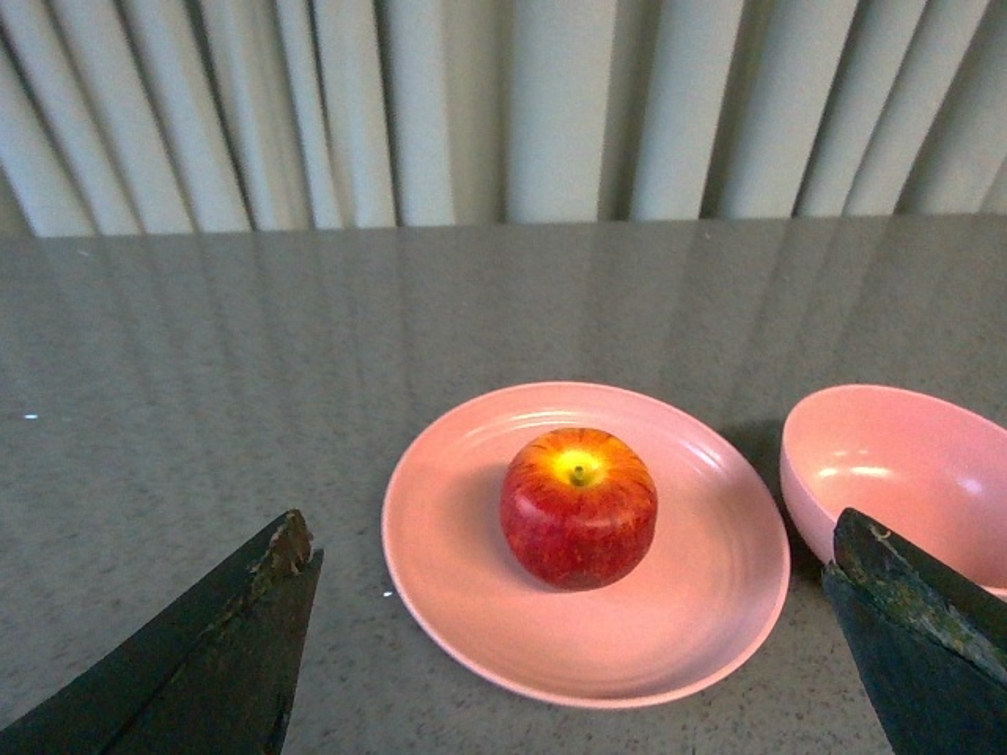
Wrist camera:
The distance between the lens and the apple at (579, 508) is 10.2 in.
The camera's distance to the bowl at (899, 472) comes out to 14.0 in.
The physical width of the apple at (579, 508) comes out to 2.6 in.
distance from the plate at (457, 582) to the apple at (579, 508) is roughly 3.1 in
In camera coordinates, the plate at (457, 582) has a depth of 11.7 in.
